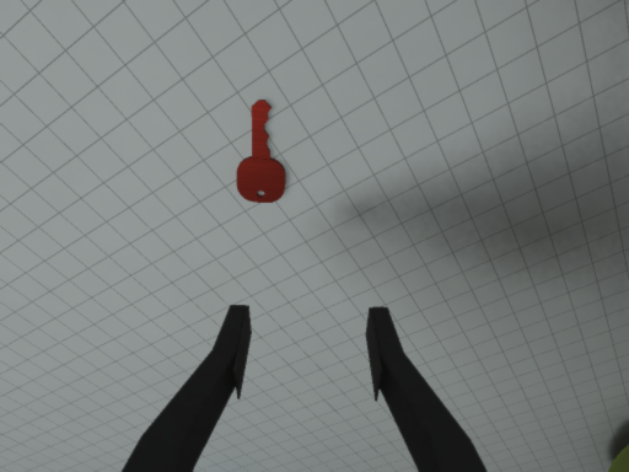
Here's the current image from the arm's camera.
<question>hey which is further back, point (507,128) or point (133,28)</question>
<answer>Point (507,128).</answer>
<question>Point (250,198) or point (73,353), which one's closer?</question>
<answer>Point (250,198).</answer>
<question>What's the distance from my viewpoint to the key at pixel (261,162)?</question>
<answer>18.9 cm.</answer>
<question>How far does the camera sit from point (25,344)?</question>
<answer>26.5 cm.</answer>
